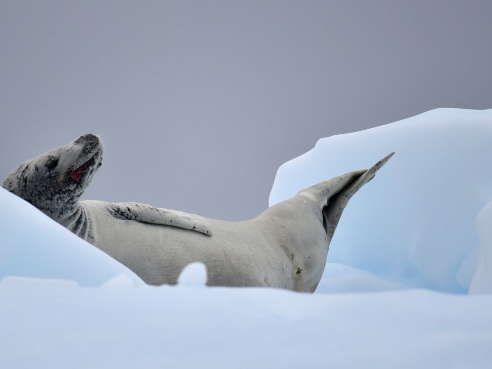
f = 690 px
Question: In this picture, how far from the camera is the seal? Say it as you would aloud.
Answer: three hundred thirty-eight centimetres

